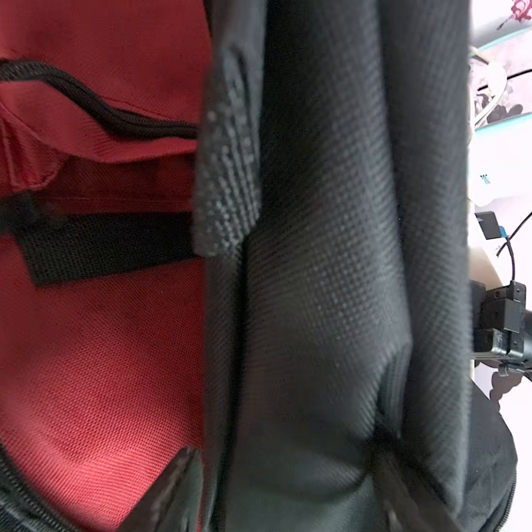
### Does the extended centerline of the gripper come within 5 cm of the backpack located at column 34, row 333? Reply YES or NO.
NO

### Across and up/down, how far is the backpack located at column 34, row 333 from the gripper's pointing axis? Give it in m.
0.089 m left, 0.020 m up

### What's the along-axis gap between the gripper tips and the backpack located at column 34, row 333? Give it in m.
0.034 m

